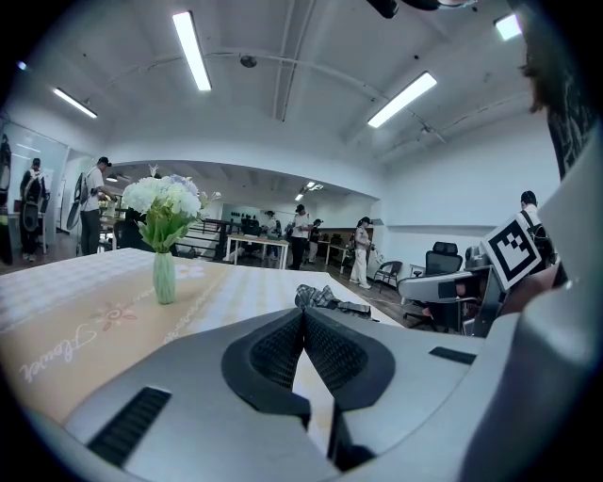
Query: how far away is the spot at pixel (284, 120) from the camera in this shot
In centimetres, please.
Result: 267.0 cm.
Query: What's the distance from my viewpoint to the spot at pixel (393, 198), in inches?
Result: 126.4 in.
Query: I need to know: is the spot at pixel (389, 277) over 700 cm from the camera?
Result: No.
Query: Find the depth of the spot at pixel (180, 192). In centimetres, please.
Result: 21.5 cm.
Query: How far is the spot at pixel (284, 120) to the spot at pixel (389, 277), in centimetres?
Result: 446.3 cm.
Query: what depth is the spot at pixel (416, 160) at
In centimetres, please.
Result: 248.8 cm.
